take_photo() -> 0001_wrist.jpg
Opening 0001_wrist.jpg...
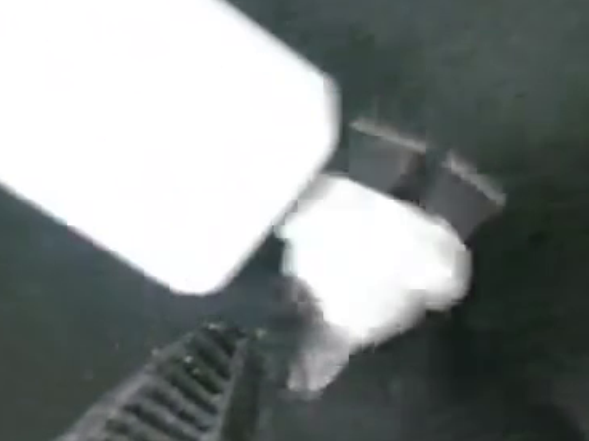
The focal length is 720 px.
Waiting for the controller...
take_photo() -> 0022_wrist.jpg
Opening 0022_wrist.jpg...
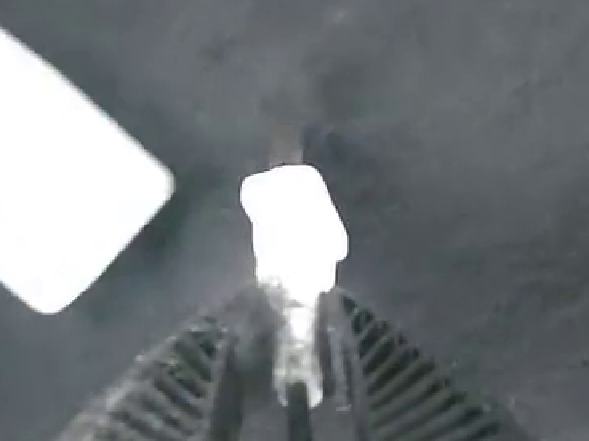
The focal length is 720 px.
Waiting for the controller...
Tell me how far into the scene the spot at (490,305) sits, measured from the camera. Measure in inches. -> 5.9
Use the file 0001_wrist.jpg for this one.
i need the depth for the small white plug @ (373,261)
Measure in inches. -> 4.1
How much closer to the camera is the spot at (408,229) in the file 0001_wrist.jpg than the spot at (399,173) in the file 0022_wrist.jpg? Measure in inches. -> 1.5
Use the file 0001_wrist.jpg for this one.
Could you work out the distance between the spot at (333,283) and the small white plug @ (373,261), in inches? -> 0.3
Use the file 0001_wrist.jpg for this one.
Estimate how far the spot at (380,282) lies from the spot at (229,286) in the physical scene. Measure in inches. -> 1.0
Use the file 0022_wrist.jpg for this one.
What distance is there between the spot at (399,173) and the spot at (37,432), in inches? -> 3.9
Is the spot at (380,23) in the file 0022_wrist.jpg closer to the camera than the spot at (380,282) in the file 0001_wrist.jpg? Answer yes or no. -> no
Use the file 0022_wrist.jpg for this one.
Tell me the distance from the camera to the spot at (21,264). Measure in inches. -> 5.3
